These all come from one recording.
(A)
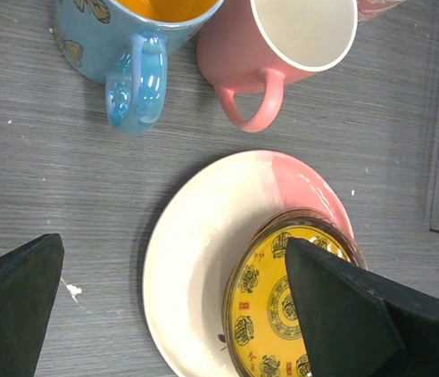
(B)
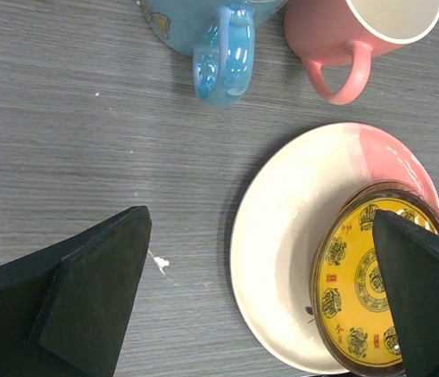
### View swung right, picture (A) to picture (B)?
no

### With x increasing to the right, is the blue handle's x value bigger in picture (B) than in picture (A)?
yes

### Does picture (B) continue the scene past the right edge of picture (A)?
no

